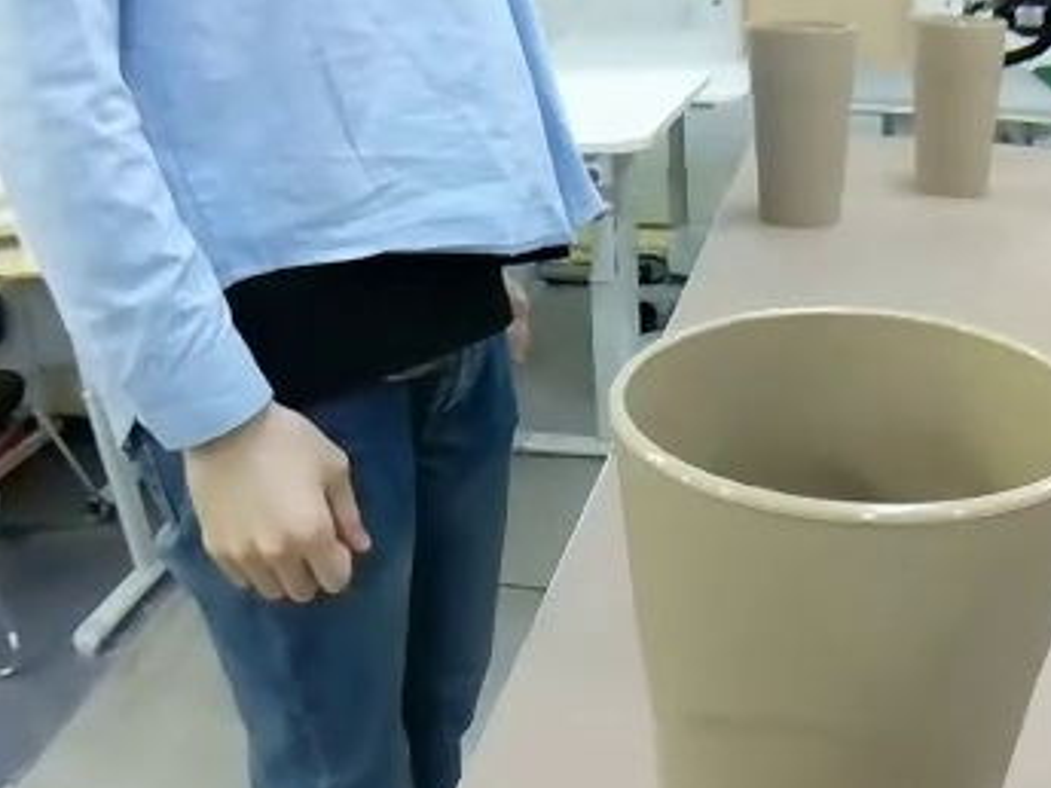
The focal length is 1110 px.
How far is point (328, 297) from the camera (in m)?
0.64
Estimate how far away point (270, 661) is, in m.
0.79
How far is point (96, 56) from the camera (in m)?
0.47
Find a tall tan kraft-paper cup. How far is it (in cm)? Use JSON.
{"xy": [884, 649], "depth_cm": 16.7}
